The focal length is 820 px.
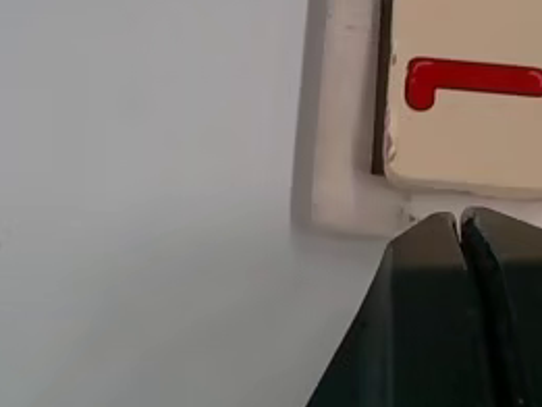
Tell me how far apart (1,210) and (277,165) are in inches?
1.55

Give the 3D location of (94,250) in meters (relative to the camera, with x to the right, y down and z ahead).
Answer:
(-0.024, 0.006, 0.120)

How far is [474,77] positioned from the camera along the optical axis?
11.5 centimetres

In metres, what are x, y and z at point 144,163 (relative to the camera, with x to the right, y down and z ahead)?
(-0.018, -0.006, 0.122)

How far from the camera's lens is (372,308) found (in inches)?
3.03

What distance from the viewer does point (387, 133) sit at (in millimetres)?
116

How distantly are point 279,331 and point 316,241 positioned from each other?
13 millimetres

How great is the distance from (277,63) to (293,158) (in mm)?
15

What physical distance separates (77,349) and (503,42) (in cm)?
7.4

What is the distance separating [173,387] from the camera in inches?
4.55

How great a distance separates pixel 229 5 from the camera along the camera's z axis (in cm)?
12.6

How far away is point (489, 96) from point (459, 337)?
0.179ft

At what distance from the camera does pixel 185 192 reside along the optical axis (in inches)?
4.75

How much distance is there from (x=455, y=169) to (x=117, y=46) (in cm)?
5.4

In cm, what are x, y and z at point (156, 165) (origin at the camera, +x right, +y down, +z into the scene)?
(-1.6, -0.6, 12.2)

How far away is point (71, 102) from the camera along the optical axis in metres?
0.124

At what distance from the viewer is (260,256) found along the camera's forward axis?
0.118m

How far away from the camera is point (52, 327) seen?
0.388 ft
